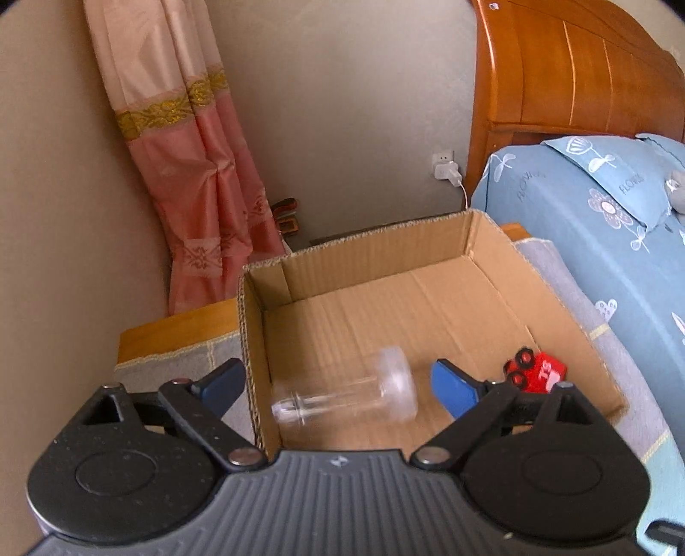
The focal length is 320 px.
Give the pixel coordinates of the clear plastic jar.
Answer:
(347,402)

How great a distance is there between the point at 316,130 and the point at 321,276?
2.317ft

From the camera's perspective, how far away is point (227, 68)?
0.656 m

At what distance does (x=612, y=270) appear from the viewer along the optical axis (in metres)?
0.467

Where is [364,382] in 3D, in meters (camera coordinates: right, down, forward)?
(0.020, 0.079, 0.254)

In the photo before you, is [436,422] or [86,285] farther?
[86,285]

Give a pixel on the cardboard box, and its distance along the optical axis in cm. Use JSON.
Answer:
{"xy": [385, 252], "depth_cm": 31.0}

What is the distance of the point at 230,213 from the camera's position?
0.617m

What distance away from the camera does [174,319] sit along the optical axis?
0.334 meters

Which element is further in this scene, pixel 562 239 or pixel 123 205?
pixel 562 239

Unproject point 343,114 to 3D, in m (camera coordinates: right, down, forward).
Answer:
(0.010, -0.500, 0.834)

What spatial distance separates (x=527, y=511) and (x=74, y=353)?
0.441m

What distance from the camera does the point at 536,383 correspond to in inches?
7.84

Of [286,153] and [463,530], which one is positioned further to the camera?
[286,153]

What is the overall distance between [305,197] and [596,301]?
0.877 meters

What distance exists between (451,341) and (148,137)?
0.562m

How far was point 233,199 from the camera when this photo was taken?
60.9 centimetres

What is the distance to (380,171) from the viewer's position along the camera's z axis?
100.1 cm

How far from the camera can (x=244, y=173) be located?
2.217 ft
